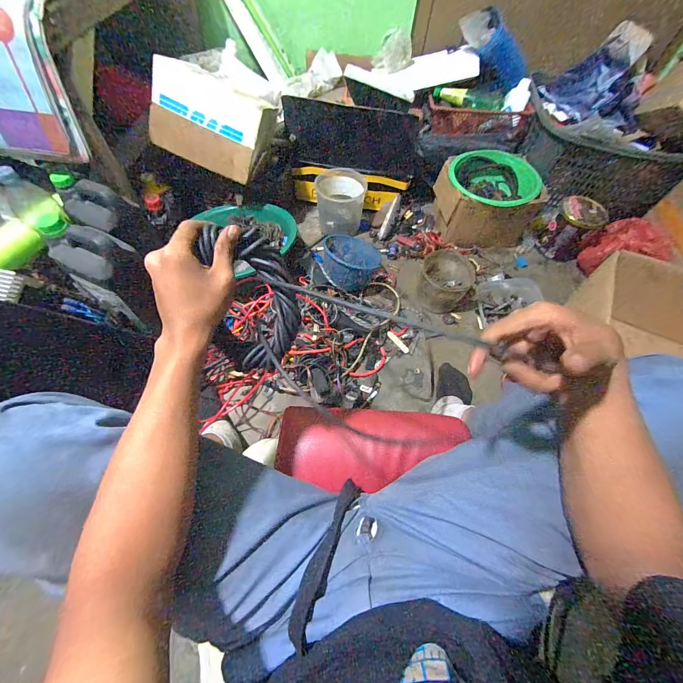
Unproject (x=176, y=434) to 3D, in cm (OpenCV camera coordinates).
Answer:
(-15.8, 8.9, 30.4)

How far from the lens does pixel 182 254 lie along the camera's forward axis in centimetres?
30.9

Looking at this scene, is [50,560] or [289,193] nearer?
[50,560]

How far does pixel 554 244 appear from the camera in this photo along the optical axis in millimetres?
1050

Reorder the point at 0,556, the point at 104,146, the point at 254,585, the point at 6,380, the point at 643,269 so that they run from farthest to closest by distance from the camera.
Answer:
the point at 643,269
the point at 104,146
the point at 6,380
the point at 254,585
the point at 0,556

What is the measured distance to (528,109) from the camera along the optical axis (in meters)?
0.942

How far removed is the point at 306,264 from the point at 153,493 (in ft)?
2.586

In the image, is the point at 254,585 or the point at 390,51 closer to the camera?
the point at 254,585

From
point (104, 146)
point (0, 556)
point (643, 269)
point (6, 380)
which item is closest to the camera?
point (0, 556)

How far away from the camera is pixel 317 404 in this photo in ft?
2.545

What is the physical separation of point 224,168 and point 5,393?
69.2 cm

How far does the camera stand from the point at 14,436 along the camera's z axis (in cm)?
28.9

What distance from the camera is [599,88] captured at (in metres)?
0.947

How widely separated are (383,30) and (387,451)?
1259 mm

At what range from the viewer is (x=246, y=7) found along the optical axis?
89.9 cm

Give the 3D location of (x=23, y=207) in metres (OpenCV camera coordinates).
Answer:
(-0.695, -0.291, 0.692)

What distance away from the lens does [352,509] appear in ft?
1.454

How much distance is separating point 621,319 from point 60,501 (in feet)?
4.273

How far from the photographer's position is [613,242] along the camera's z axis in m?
0.976

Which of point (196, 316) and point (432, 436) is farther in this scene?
point (432, 436)

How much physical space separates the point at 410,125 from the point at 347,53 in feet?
1.254

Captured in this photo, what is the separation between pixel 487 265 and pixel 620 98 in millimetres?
563

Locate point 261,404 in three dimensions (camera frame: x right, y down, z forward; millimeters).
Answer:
(-200, 158, 795)
